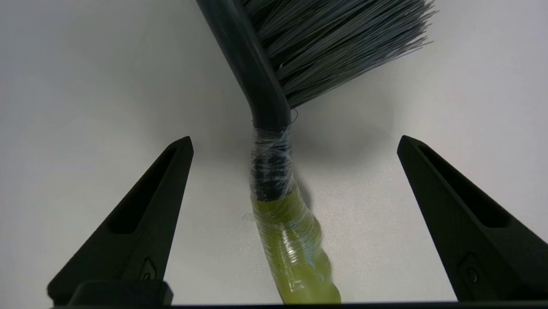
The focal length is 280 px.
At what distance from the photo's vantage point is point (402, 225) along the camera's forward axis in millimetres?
154

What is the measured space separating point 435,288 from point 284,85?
15.1 cm

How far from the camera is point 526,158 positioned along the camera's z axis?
14.5 centimetres

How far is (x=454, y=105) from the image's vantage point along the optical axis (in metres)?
0.138

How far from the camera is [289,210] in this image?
11.9cm

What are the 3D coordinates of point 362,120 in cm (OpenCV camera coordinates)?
(4.3, -1.9, 14.0)

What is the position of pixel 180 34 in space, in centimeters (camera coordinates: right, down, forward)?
(-4.6, -5.9, 13.0)

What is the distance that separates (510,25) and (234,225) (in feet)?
0.555

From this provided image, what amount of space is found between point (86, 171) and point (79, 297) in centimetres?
11.3

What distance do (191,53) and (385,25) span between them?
87 millimetres

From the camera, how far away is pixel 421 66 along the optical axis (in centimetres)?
13.4

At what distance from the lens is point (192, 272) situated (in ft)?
0.525

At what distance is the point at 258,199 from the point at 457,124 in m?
0.108

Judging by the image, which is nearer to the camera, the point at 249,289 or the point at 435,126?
the point at 435,126

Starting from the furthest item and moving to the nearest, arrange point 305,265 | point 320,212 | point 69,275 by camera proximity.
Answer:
1. point 320,212
2. point 305,265
3. point 69,275

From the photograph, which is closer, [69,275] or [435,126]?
[69,275]

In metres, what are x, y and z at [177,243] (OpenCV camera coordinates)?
(-0.057, 0.048, 0.156)

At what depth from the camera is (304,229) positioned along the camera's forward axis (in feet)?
0.404

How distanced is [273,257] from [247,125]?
0.065 metres

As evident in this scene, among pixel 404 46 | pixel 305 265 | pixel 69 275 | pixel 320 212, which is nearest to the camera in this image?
pixel 69 275

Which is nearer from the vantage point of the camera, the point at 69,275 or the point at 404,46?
the point at 69,275

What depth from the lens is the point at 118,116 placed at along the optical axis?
13.9 centimetres

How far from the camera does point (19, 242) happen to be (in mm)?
155
